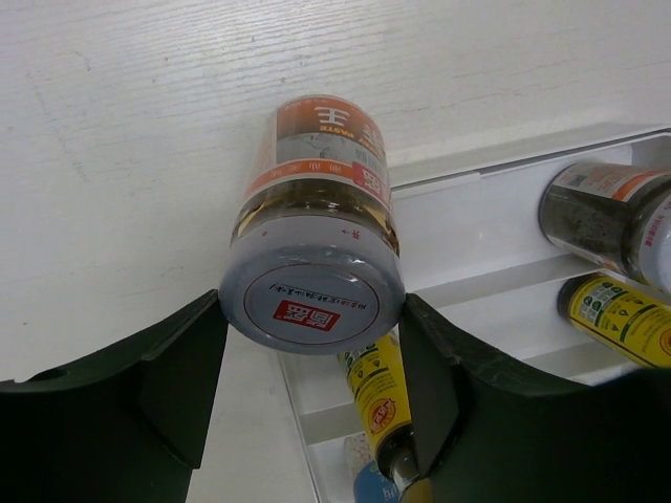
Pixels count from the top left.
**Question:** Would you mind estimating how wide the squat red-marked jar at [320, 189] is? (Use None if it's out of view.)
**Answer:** roughly 2.2in

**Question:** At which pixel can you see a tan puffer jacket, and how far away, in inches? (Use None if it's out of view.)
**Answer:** None

